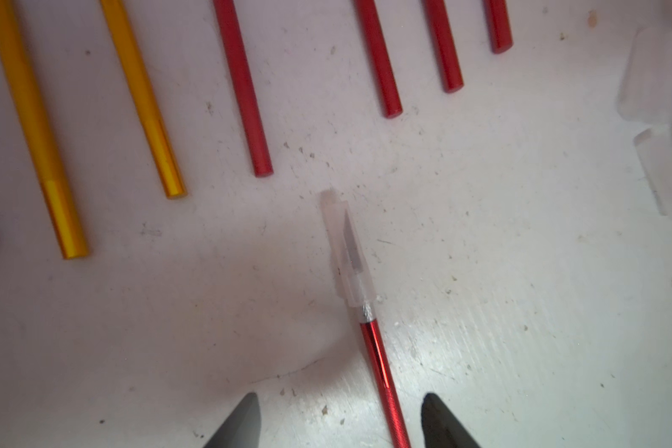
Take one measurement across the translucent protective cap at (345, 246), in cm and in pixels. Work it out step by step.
Actual size ≈ 4.3 cm
Opposite edges: (333, 202), (362, 305)
Apparent size = √((362 - 333)² + (305 - 202)²) = 107 px
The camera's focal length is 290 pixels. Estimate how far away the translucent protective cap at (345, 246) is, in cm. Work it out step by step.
Depth = focal length × actual size / apparent size = 290 × 4.3 / 107 = 11.7 cm
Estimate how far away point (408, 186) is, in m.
0.127
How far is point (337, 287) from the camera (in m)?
0.124
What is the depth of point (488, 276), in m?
0.135
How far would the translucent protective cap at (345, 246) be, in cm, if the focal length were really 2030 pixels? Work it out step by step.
Depth = focal length × actual size / apparent size = 2030 × 4.3 / 107 = 81.6 cm
